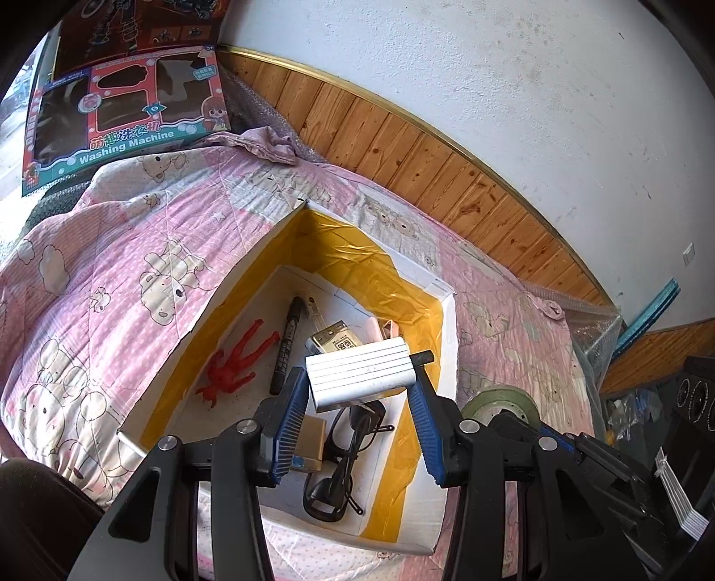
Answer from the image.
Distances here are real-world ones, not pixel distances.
- dist the spot at (531, 169) to the spot at (203, 321): 78.0 cm.
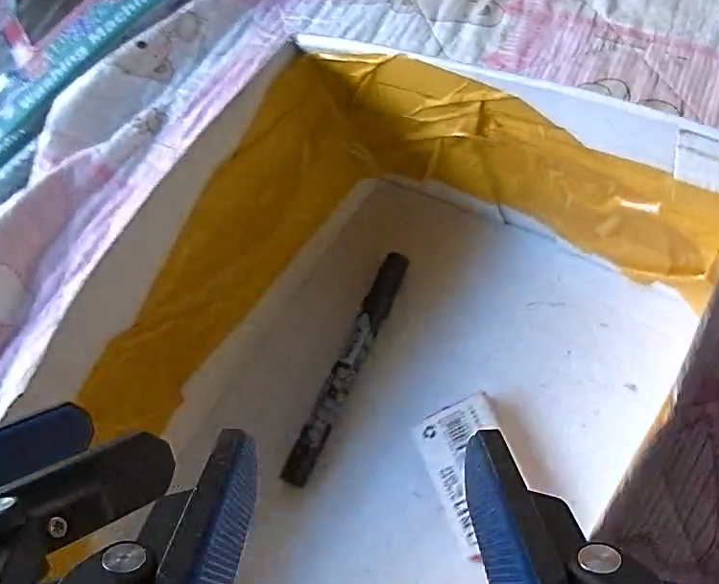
- dist the spot at (311, 51) to the spot at (8, 108): 47.4 cm.
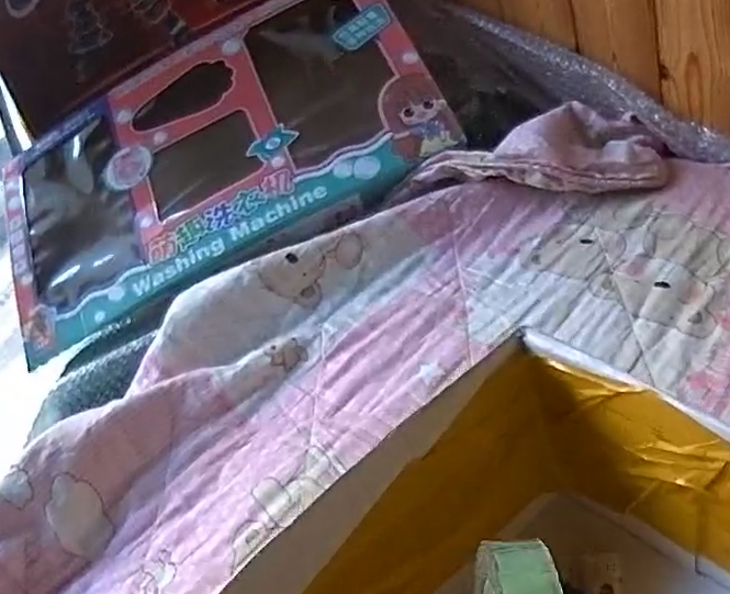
- dist the spot at (160, 36) to the spot at (647, 349): 63.4 cm.
